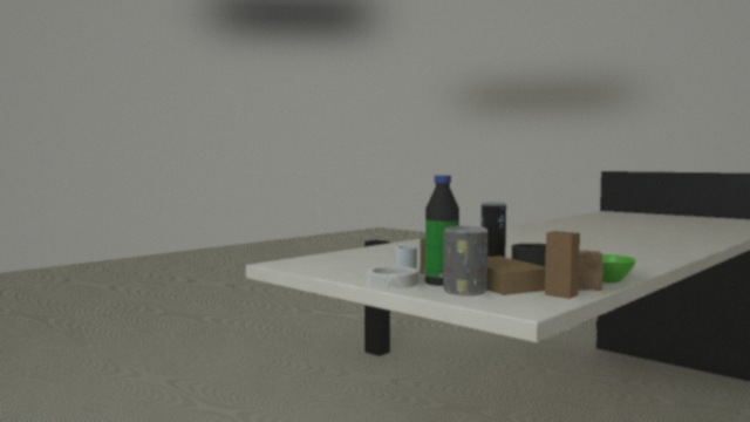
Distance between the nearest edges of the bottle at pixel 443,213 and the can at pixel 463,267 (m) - 0.016 meters
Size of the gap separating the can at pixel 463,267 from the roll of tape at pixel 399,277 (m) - 0.058 meters
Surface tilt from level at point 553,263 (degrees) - 90 degrees
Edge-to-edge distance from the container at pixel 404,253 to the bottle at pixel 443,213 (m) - 0.051 meters
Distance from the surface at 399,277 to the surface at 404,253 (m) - 0.117 meters
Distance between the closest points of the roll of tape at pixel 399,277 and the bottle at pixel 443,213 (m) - 0.014 meters
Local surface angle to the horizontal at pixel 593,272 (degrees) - 90 degrees
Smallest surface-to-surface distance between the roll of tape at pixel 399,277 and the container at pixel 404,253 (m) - 0.027 meters
